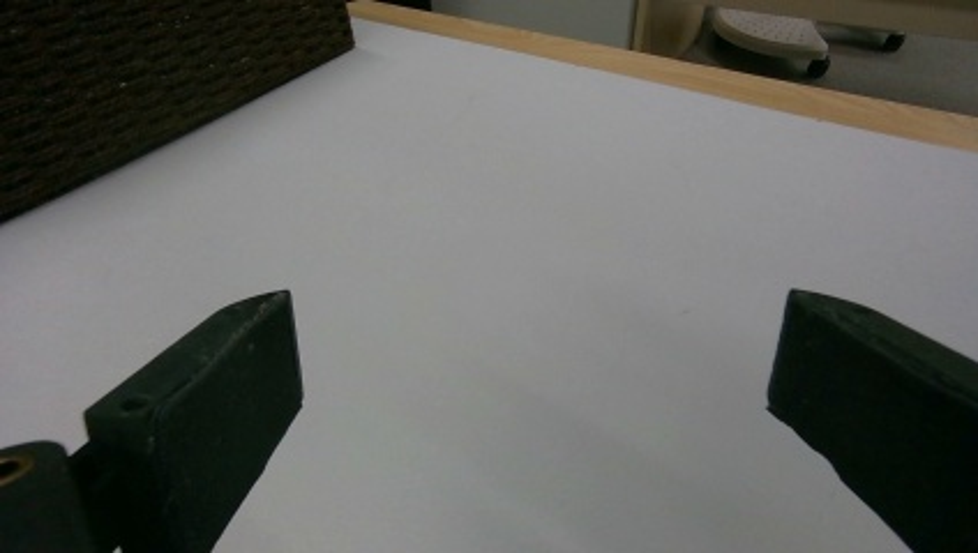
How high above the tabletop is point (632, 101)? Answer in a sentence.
It's 0 millimetres up.
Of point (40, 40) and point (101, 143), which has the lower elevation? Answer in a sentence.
It's point (101, 143).
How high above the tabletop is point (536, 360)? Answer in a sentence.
Its height is 0 millimetres.
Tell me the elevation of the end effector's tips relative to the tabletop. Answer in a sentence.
I'd estimate 114 millimetres.
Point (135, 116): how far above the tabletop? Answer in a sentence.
Its height is 32 millimetres.
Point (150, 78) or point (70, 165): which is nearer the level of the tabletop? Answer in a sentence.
It's point (70, 165).
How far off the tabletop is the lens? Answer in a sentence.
The camera is at 200 millimetres.
